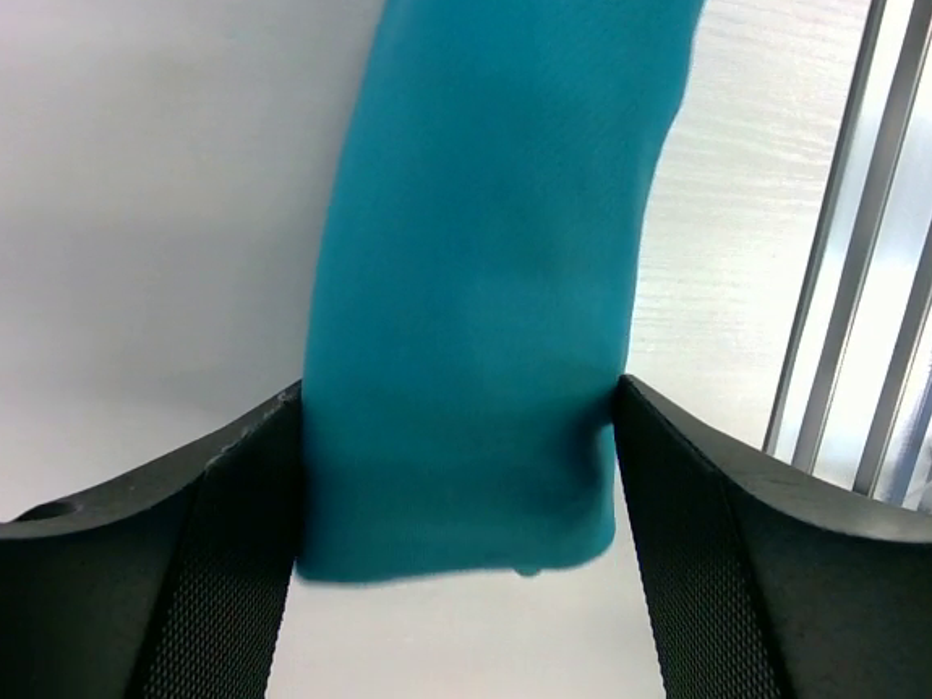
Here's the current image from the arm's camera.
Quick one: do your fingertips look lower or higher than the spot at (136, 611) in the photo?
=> Higher
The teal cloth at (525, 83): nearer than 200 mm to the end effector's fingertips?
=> Yes
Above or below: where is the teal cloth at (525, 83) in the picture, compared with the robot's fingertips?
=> Above
